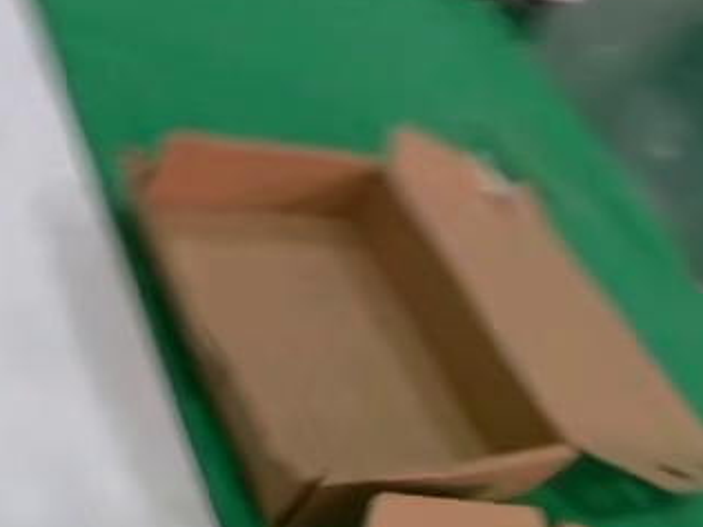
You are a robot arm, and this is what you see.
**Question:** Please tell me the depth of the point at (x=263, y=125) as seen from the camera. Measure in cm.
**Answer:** 69.4 cm

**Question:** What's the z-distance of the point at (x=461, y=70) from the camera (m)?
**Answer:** 0.968 m

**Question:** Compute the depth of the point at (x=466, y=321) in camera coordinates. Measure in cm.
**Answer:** 56.6 cm

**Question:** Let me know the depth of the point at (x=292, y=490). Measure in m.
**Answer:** 0.393 m

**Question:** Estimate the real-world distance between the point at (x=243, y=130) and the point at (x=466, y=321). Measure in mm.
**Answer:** 234 mm

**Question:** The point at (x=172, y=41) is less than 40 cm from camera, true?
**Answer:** No

